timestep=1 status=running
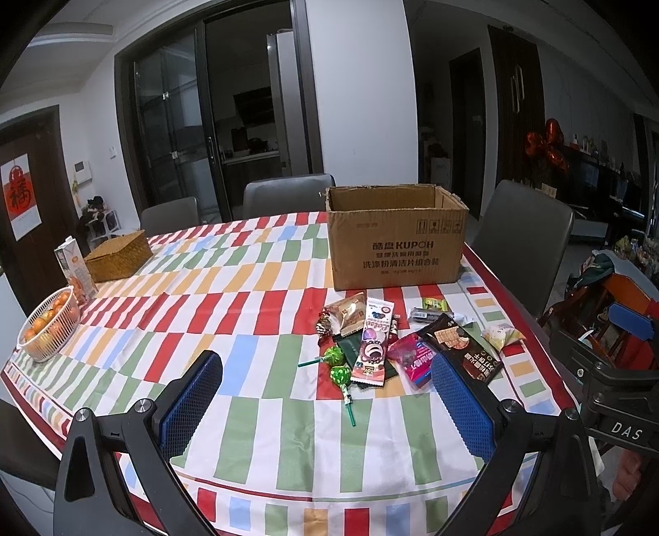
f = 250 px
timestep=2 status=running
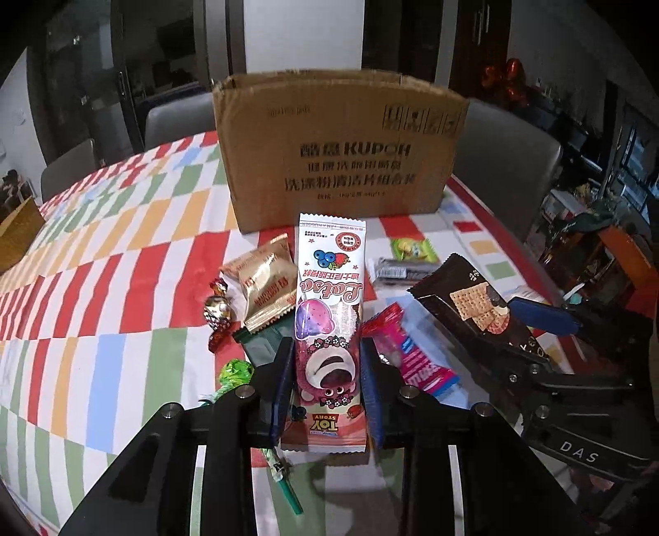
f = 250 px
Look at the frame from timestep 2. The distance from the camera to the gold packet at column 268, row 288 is 17.2 cm.
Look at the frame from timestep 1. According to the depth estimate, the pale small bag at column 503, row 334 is 28.1 cm from the camera.
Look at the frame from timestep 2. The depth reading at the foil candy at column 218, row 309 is 17.7 cm.
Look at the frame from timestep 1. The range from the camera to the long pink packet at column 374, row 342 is 30.9 cm.
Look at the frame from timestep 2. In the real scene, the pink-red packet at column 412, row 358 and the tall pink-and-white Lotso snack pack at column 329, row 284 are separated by 7.0 cm, point to point.
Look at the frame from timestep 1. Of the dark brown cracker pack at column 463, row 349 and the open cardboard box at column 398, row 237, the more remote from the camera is the open cardboard box.
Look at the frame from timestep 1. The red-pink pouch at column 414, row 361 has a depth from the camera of 27.4 cm.
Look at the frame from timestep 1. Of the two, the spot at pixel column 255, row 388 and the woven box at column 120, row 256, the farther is the woven box at column 120, row 256.
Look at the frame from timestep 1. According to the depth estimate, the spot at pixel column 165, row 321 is 41.6 cm from the camera.
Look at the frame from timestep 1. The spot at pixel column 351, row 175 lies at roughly 146.2 cm from the camera.
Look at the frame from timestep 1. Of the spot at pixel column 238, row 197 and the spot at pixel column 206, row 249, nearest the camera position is the spot at pixel column 206, row 249.
